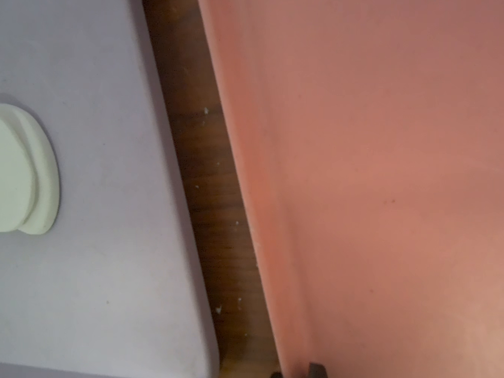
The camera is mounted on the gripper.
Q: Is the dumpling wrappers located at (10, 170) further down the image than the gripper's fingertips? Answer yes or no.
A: No
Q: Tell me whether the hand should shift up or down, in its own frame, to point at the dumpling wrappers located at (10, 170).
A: up
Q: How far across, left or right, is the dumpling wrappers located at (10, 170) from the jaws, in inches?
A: left by 5.4
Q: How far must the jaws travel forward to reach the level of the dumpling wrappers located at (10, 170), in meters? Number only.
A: 0.063
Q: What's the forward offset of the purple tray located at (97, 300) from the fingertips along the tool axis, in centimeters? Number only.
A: 4.2
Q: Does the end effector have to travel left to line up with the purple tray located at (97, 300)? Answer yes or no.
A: Yes
